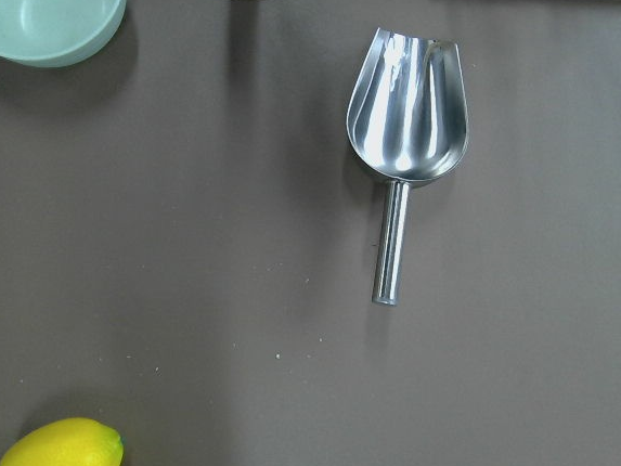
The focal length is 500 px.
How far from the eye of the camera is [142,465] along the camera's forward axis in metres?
0.394

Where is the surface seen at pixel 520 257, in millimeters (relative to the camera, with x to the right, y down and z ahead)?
(179, 21, 431)

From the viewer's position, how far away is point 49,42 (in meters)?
0.416

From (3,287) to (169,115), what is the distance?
0.195 metres

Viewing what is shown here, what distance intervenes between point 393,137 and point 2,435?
1.282 feet

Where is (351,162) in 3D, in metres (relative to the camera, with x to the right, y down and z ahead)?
(0.035, -0.061, 0.431)

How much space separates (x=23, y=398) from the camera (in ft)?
1.292

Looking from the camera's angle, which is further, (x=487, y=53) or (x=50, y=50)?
(x=487, y=53)

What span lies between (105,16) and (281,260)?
0.253 metres

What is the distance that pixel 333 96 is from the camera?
43.6 cm

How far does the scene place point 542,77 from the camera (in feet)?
1.474

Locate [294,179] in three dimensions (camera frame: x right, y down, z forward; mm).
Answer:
(-14, -46, 426)

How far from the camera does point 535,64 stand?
0.450 meters

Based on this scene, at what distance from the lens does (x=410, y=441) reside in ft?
1.342

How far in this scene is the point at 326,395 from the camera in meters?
0.409

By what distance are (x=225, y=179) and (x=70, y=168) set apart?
0.129m

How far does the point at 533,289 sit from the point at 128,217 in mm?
346

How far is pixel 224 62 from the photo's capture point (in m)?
0.433

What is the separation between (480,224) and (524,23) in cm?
19.0

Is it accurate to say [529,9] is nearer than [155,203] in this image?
No
